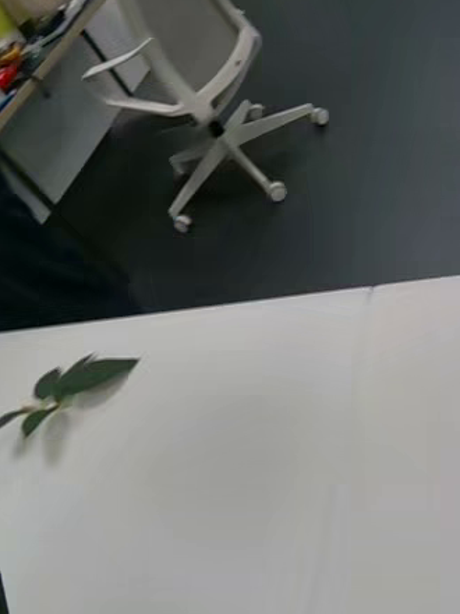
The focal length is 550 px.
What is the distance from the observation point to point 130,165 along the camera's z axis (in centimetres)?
274.8

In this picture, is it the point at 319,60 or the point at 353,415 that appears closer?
the point at 353,415

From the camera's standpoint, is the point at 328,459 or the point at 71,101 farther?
the point at 71,101

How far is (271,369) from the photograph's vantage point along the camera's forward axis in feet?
1.43

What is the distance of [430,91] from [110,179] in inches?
62.41

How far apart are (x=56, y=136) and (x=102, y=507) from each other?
2.79m

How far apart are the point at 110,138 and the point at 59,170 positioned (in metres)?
0.40

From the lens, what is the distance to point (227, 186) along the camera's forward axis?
83.73 inches

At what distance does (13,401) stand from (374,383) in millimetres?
404

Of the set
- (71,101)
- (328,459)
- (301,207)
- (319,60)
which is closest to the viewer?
(328,459)

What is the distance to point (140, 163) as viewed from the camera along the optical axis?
8.853 feet

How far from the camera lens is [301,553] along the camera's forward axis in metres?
0.33

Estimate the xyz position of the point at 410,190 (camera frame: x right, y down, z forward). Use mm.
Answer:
(527, -340, 1594)

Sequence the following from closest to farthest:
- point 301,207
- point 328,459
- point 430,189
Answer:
point 328,459 → point 430,189 → point 301,207

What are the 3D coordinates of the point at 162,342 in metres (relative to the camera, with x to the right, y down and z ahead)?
(-0.065, 0.034, 0.527)

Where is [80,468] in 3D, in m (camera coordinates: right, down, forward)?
(-0.130, 0.140, 0.476)

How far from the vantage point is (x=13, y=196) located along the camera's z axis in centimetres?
107.2

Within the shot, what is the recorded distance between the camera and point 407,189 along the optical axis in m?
1.60

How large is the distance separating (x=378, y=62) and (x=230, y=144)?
70.1 cm

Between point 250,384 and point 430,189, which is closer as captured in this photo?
point 250,384

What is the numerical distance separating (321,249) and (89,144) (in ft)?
6.31

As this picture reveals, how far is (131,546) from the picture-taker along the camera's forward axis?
396 mm

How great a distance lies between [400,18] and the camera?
2.26 m
